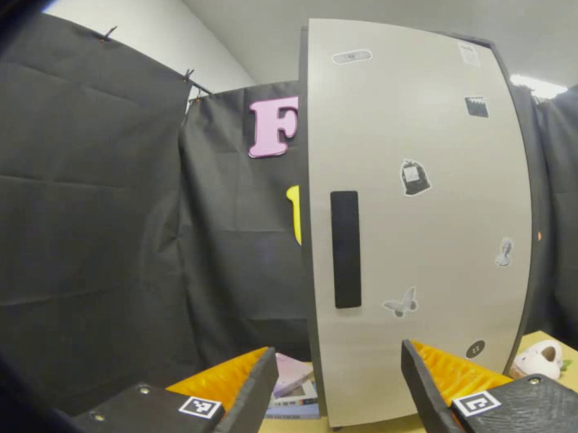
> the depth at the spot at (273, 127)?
49.1 inches.
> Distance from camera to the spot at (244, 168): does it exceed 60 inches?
No.
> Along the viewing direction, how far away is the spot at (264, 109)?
50.0 inches.
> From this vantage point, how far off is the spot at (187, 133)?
46.2 inches.
